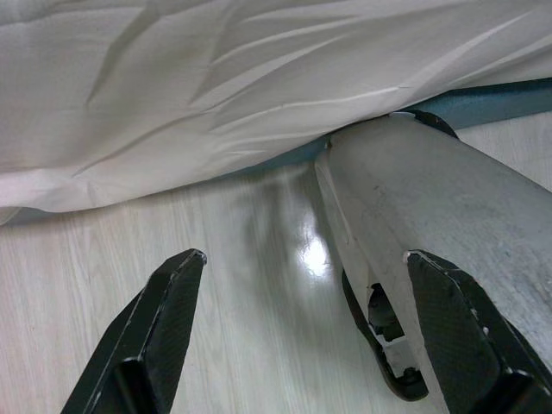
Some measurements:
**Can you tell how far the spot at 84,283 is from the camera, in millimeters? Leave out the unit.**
537

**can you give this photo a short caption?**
a gripper's black fingers over a pale wood-look floor, beside a grey plastic-looking object and a draped off-white cloth.

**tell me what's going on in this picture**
two black gripper fingers point in over a light wood-grain floor, with off-white fabric hanging across the top, a strip of blue-teal under it, and a scuffed grey object with a dark-edged opening on the right.

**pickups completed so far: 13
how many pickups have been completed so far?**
13 pickups have been completed so far.

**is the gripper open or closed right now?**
it's open, with a wide gap between the two fingers.

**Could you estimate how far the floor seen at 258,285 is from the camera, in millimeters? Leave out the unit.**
529

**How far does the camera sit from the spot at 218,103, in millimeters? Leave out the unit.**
191

